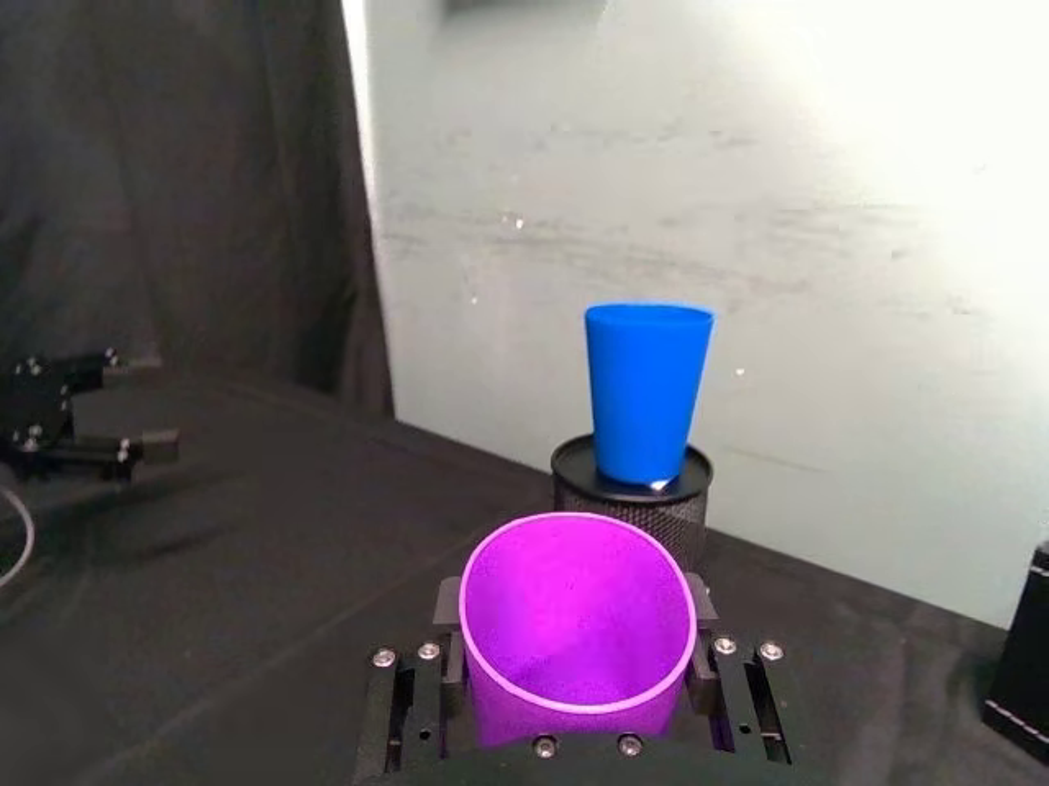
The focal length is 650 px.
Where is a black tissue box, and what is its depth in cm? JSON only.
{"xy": [1018, 703], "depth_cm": 28.3}
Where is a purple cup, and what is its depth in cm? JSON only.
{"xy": [577, 609], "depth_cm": 16.9}
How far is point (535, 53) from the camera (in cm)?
77.5
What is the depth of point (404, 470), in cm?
55.3
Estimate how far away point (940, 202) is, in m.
0.545
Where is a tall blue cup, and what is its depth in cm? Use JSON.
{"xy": [646, 347], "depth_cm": 29.1}
